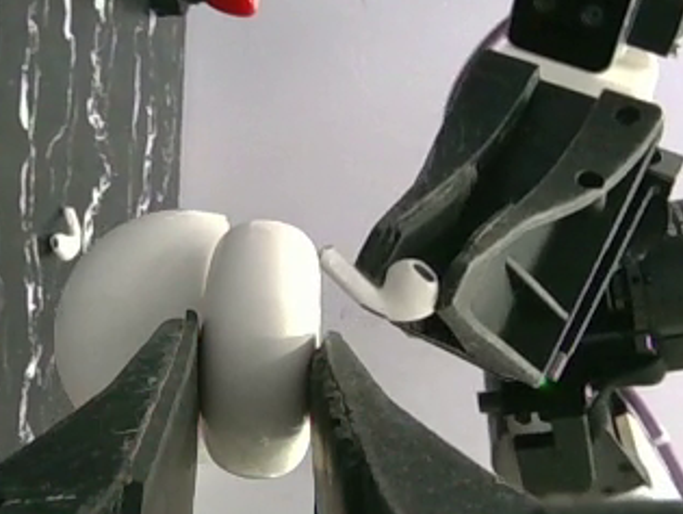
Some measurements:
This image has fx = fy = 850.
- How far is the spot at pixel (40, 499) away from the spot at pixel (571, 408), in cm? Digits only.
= 34.3
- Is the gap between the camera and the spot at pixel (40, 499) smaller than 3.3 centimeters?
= Nope.
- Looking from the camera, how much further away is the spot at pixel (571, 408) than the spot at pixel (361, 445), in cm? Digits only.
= 29.1
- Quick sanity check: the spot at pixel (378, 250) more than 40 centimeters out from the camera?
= Nope.
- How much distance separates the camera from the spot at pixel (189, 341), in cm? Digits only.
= 13.7
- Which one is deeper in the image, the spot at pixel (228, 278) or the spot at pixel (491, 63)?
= spot at pixel (491, 63)
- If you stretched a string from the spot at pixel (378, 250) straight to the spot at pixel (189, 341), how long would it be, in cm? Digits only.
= 9.7
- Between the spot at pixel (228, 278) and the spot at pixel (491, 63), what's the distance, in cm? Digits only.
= 18.6
